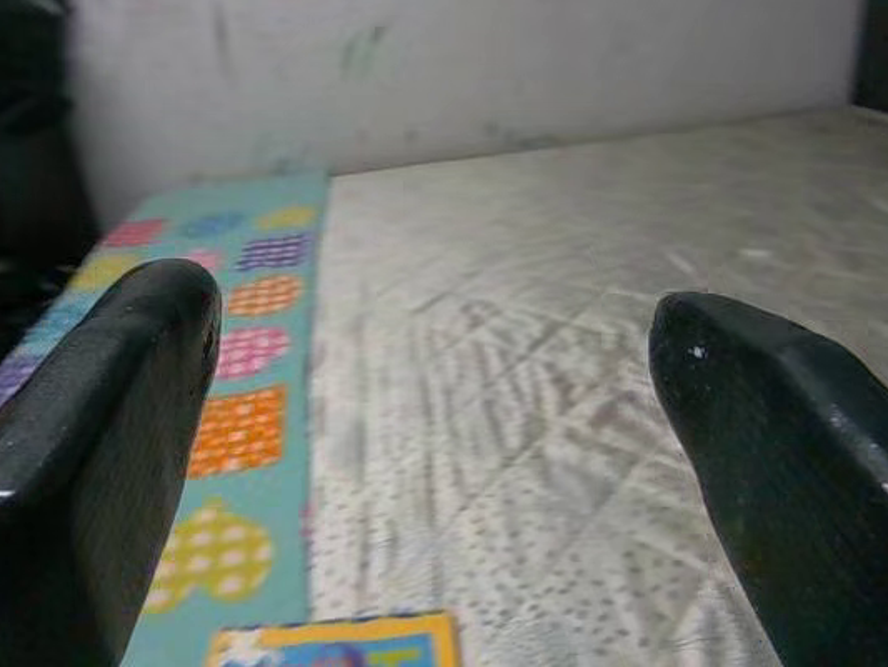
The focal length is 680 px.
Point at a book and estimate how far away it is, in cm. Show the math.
Location: (419, 641)
Edge pixels: (214, 639), (453, 639)
Span in the image = 453 - 214 = 239 px
Real span ~ 17.9 cm
Depth = focal length * real span / span in the image = 680 * 17.9 / 239 = 50.9 cm
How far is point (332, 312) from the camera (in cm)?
95.3
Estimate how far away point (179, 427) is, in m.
0.086
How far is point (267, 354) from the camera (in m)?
0.871
